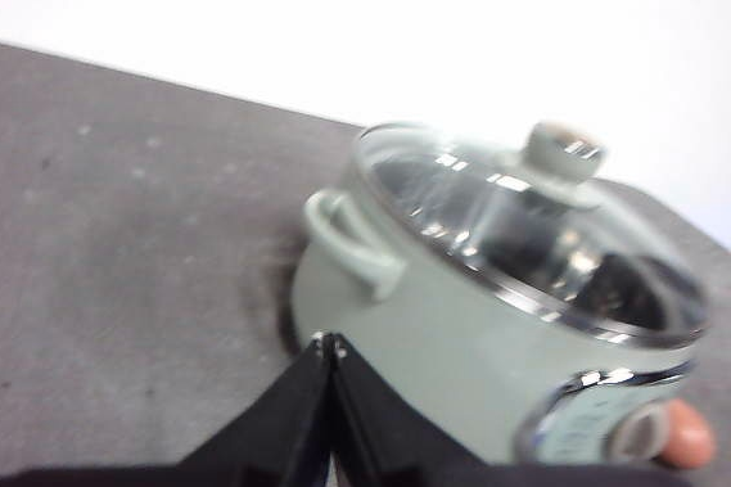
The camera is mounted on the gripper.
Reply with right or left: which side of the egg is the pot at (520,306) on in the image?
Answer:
left
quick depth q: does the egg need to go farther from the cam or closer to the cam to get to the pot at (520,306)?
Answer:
closer
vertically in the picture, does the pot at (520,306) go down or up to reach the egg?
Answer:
down
